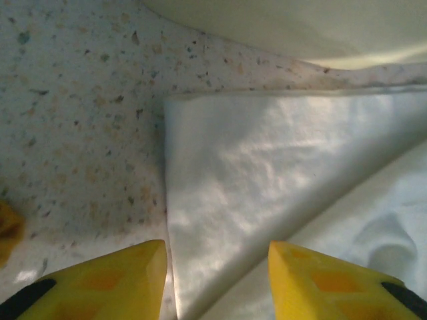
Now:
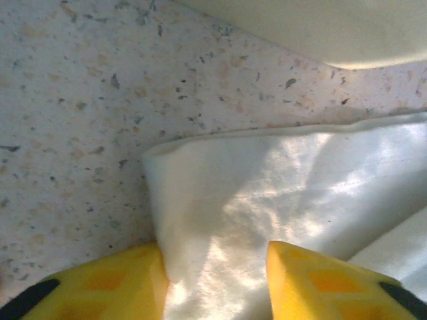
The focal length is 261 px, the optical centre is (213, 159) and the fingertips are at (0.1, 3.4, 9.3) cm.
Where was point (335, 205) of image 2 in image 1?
[320, 160]
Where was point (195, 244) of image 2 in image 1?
[201, 187]
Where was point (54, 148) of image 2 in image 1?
[79, 94]
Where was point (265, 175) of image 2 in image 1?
[264, 130]
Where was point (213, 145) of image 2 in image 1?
[221, 99]
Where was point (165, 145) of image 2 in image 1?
[180, 95]
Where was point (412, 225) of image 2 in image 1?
[377, 180]
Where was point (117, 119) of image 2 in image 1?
[136, 71]
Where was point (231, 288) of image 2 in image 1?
[230, 229]
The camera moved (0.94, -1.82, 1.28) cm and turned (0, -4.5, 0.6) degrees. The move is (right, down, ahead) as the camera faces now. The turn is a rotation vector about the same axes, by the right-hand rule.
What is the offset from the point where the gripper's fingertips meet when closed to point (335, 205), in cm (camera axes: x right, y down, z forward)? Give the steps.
Same point in image 1: (320, 160)
Lens distortion: small
Without the rotation = (320, 160) rotated by (0, 4.5, -0.6) degrees = (345, 159)
Shift in y = 159 - 205 = -46 px
Pixels from centre = 159 - 159 = 0 px
Depth = (focal length * move down - pixels from centre * move ahead) / shift = (261 * (-1.82) - 0 * 1.28) / (-46) = (-475.02 - 0) / (-46) = -475.02 / (-46) = 10.3 cm
Right of the camera = (x - centre x) * depth / focal length = (335 - 213) * 10.3 / 261 = 4.8 cm
Down from the camera = (y - centre y) * depth / focal length = (205 - 159) * 10.3 / 261 = 1.8 cm
Offset = (right, down, depth) - fingertips = (4.8, 1.8, 10.3) - (0.1, 3.4, 9.3) = (4.7, -1.6, 1.0) cm
Between the fingers? no
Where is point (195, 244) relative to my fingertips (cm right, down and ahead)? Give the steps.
Same point in image 1: (201, 187)
Lens distortion: small
Without the rotation = (201, 187) rotated by (0, 4.5, -0.6) degrees = (222, 187)
Shift in y = 187 - 244 = -57 px
Pixels from centre = 187 - 159 = 28 px
Depth = (focal length * move down - pixels from centre * move ahead) / shift = (261 * (-1.82) - 28 * 1.28) / (-57) = (-475.02 - 35.84) / (-57) = -510.86 / (-57) = 9.0 cm
Right of the camera = (x - centre x) * depth / focal length = (195 - 213) * 9.0 / 261 = -0.6 cm
Down from the camera = (y - centre y) * depth / focal length = (244 - 159) * 9.0 / 261 = 2.9 cm
Offset = (right, down, depth) - fingertips = (-0.6, 2.9, 9.0) - (0.1, 3.4, 9.3) = (-0.7, -0.5, -0.3) cm
Between the fingers? yes
